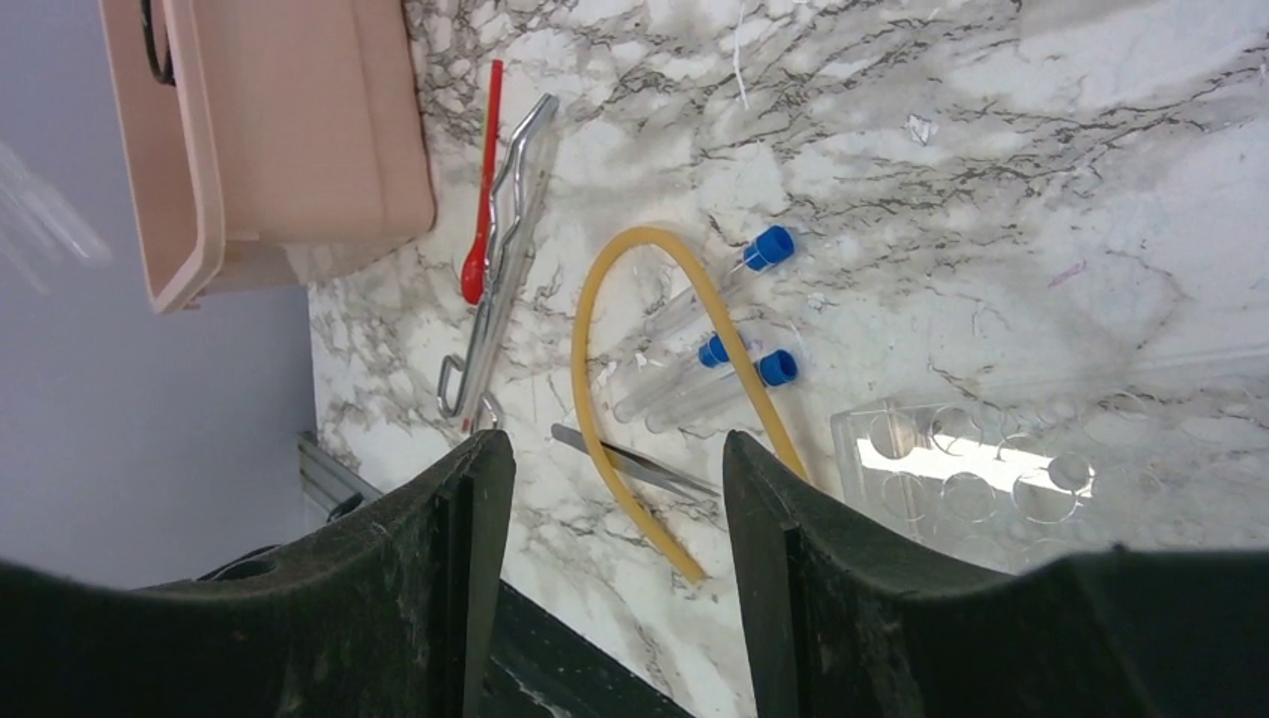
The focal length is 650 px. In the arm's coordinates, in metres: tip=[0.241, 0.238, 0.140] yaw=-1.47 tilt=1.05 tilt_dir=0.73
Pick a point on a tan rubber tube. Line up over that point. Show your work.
Tan rubber tube: at (641, 235)
Where the gripper would land: (875, 389)
Gap right in the picture ≈ -0.109 m
Gap up in the picture ≈ 0.063 m
Picture right, in the arm's axes = (cos(yaw), sin(yaw)) = (cos(-1.47), sin(-1.47)) = (0.101, -0.995)
Picture up, in the arm's axes = (-sin(yaw), cos(yaw)) = (0.995, 0.101)
Move = gap right × picture right + gap up × picture up = -0.109 × (0.101, -0.995) + 0.063 × (0.995, 0.101) = (0.052, 0.115) m
Target = tip + move = (0.241, 0.238) + (0.052, 0.115) = (0.293, 0.353) m
Length of the move = √(0.052² + 0.115²) = 0.126 m
Already lined up (within 0.02 m)? 0.126 ≥ 0.02, so no
